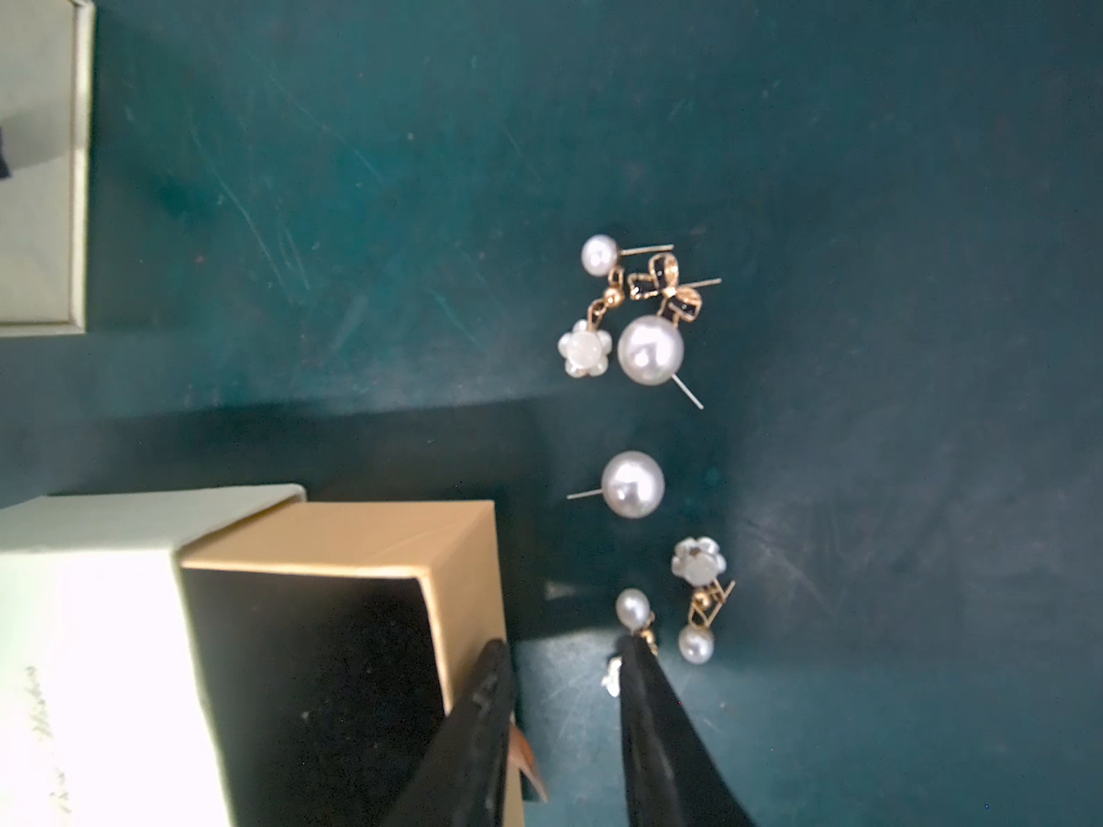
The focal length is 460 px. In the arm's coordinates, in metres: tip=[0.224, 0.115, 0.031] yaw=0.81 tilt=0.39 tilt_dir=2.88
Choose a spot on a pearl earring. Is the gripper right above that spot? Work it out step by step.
Pearl earring: pixel (696, 561)
Where the gripper would land: (566, 608)
Gap right in the image ~ 0.030 m
Gap up in the image ~ 0.016 m
Image right, in the arm's axes = (cos(yaw), sin(yaw)) = (cos(0.81), sin(0.81)) = (0.689, 0.724)
Image up, in the arm's axes = (-sin(yaw), cos(yaw)) = (-0.724, 0.689)
Move = gap right * image right + gap up * image up = 0.030 * (0.689, 0.724) + 0.016 * (-0.724, 0.689) = (0.009, 0.033) m
Target = tip + move = (0.224, 0.115) + (0.009, 0.033) = (0.233, 0.148) m
Length of the move = sqrt(0.009**2 + 0.033**2) = 0.034 m
Lined up (within 0.02 m)? 0.034 >= 0.02, so no
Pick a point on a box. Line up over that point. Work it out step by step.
Box: pixel (81, 601)
Where the gripper would land: (566, 608)
Gap right in the image ~ -0.098 m
Gap up in the image ~ 0.012 m
Image right, in the arm's axes = (cos(yaw), sin(yaw)) = (cos(0.81), sin(0.81)) = (0.689, 0.724)
Image up, in the arm's axes = (-sin(yaw), cos(yaw)) = (-0.724, 0.689)
Move = gap right * image right + gap up * image up = -0.098 * (0.689, 0.724) + 0.012 * (-0.724, 0.689) = (-0.076, -0.063) m
Target = tip + move = (0.224, 0.115) + (-0.076, -0.063) = (0.148, 0.052) m
Length of the move = sqrt((-0.076)**2 + (-0.063)**2) = 0.099 m
Lined up before moving (within 0.02 m)? 0.099 >= 0.02, so no
